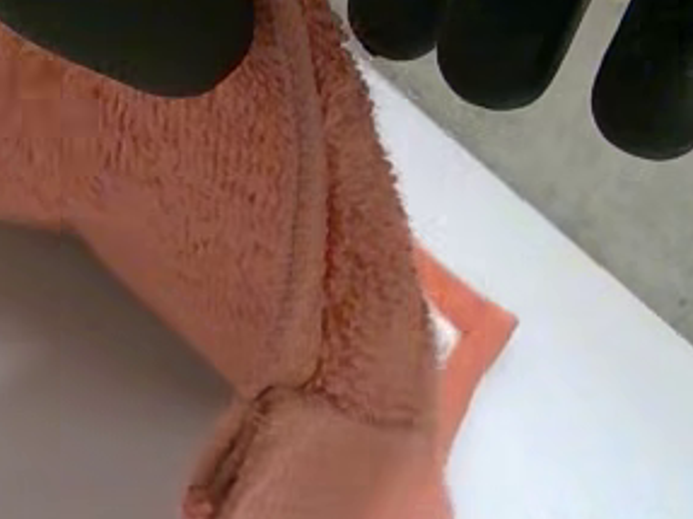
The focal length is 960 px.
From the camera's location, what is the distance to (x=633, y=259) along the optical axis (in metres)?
0.659

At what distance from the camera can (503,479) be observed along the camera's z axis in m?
0.382

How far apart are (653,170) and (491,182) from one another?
109mm

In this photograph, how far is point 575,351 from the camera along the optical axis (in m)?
0.522

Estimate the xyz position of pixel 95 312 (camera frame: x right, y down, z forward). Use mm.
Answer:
(-77, 16, 298)

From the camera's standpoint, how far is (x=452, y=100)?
67.1 centimetres

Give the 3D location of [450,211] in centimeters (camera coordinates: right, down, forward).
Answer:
(6.1, -2.9, 56.3)

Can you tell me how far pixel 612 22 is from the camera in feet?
2.018

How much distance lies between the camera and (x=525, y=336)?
1.625 feet

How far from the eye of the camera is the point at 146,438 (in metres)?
0.277

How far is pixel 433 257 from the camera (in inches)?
19.44

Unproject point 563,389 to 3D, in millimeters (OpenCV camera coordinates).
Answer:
(106, 63, 476)

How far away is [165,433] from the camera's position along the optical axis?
0.282 meters
